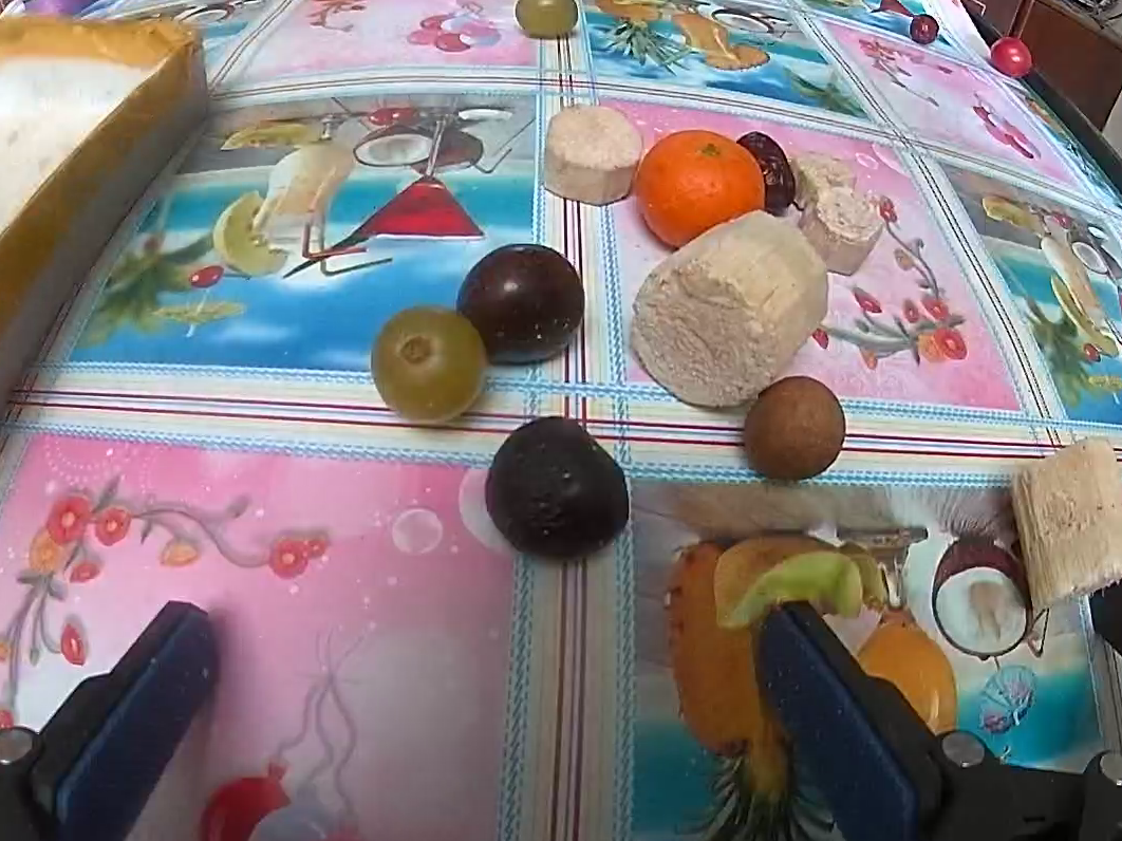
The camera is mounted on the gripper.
Scanning the picture right to left like Arabic text, which would you reach first, the brown fruit at (795, 427) or the green fruit at (428, 366)?
[a] the green fruit
[b] the brown fruit
=> b
Pushing it toward the image centre, which direction does the brown fruit at (795, 427) go: right or left?
[a] left
[b] right
=> a
If a pointer moved straight across the picture from left to right, would it pass the orange at (699, 189) before the green fruit at (428, 366)?
[a] yes
[b] no
=> b
